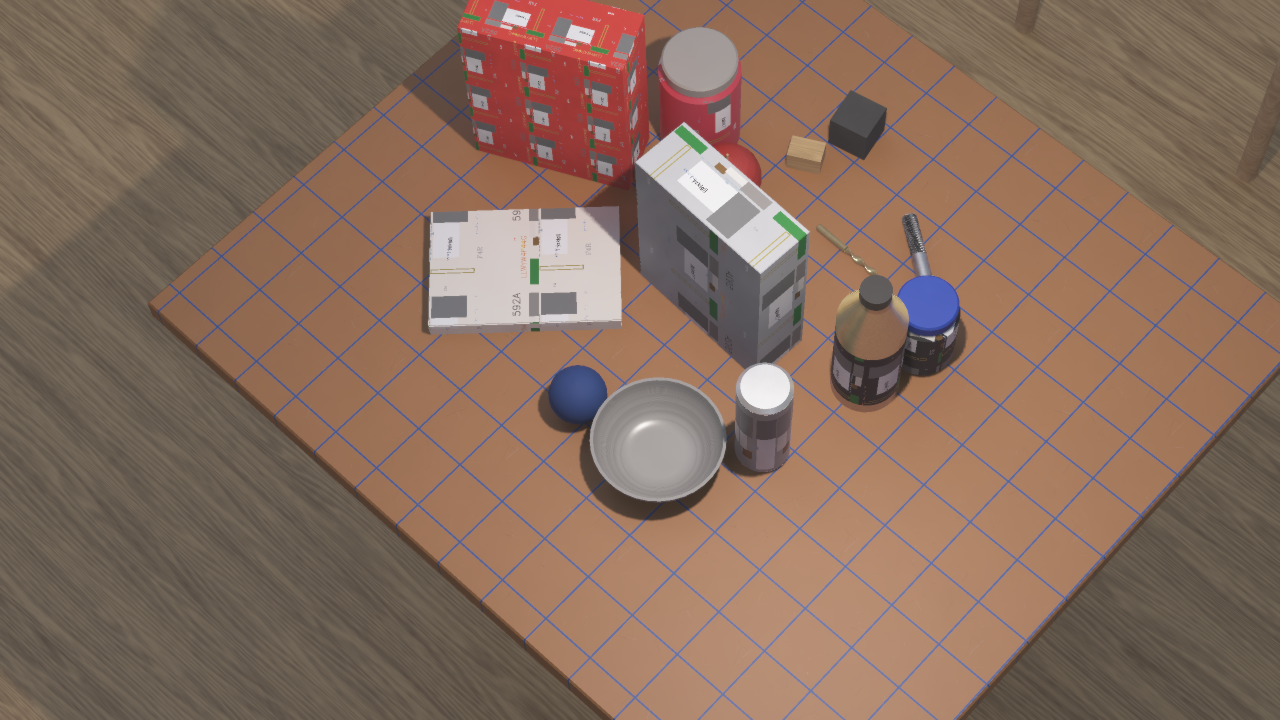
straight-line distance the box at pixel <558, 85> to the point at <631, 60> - 0.08 m
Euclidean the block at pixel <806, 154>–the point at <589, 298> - 0.27 m
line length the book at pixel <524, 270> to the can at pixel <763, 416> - 0.33 m
